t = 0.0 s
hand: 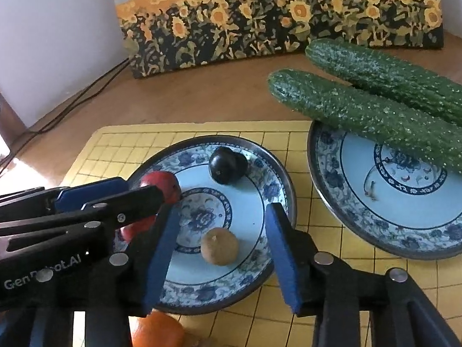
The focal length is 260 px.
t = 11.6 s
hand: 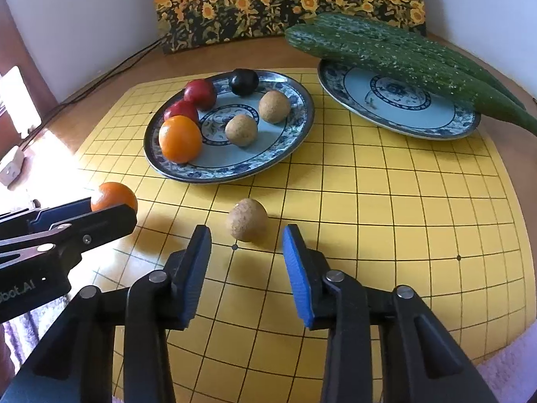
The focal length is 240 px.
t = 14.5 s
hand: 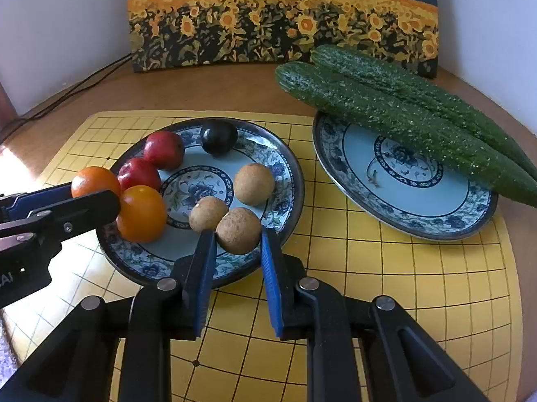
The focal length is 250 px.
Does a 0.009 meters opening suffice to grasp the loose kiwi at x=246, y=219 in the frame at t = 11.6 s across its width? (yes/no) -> no
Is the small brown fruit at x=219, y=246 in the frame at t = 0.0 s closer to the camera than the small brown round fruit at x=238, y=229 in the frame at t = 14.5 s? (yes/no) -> no
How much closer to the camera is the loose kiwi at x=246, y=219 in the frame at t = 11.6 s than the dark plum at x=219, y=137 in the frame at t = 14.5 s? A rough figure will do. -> 0.06 meters
